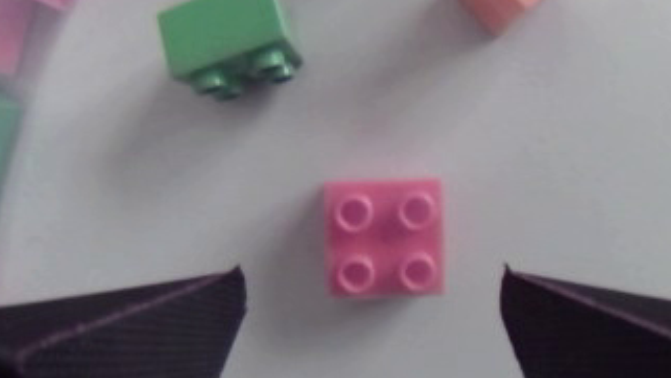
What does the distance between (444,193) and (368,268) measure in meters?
0.036

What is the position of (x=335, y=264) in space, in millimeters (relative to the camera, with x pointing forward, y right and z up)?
(123, 0, -20)

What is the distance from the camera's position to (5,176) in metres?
0.151

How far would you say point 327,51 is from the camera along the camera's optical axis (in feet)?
0.458

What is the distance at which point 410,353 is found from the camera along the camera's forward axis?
5.68 inches

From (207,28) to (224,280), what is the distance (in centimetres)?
6.1

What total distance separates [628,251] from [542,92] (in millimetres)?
62

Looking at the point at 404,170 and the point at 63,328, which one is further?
the point at 404,170

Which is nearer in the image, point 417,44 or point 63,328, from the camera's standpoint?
point 63,328

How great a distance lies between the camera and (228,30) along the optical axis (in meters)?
0.110

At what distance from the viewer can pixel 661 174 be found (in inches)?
5.24

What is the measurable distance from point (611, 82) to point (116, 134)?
0.542 ft

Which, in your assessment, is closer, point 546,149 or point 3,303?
point 546,149

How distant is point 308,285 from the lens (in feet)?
0.476

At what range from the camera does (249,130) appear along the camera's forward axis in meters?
0.143

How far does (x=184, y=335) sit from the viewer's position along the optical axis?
8.3cm

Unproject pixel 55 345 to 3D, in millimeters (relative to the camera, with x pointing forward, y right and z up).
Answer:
(48, -34, -19)
